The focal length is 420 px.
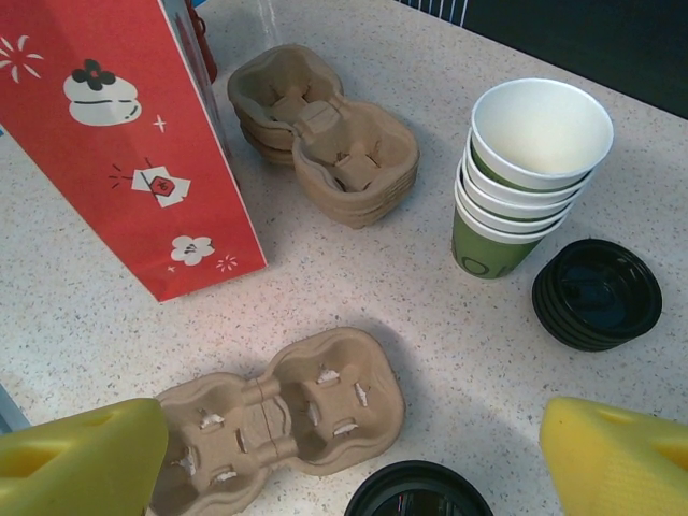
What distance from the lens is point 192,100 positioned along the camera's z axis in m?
0.26

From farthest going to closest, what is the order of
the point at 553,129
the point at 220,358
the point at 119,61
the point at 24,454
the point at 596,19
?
the point at 596,19 > the point at 220,358 > the point at 553,129 > the point at 119,61 > the point at 24,454

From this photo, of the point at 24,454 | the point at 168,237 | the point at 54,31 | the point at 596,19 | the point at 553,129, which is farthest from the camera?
the point at 596,19

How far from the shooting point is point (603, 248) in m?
0.36

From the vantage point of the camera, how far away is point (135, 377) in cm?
39.2

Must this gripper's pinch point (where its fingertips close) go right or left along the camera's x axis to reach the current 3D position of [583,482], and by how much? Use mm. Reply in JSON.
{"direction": "right", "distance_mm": 43}

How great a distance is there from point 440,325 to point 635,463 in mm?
337

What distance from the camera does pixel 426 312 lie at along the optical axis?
40.4 centimetres

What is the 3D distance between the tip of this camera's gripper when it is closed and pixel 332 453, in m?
0.25

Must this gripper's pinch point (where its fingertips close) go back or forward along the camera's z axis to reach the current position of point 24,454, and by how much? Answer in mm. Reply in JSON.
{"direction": "back", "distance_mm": 23}

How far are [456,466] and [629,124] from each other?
44.2 centimetres

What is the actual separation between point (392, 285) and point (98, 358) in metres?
0.29

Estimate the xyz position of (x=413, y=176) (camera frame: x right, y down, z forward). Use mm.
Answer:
(64, -81, 397)

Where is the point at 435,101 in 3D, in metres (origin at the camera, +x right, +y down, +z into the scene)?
(0.115, -0.205, 0.535)

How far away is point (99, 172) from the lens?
269 millimetres

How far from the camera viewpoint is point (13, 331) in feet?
1.39

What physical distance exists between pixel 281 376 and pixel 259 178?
0.24m

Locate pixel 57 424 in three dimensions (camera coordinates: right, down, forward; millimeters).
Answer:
(-53, 30, 76)

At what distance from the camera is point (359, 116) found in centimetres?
41.4

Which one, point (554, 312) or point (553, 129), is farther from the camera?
point (554, 312)

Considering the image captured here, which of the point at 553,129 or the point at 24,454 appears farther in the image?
the point at 553,129

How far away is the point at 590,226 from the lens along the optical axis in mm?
436

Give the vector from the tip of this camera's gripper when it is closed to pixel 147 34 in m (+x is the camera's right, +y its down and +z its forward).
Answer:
(-0.106, -0.154, 0.126)

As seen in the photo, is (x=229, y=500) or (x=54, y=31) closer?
(x=54, y=31)

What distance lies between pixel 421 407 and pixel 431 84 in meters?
0.41

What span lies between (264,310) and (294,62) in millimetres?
265

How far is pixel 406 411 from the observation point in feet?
1.19
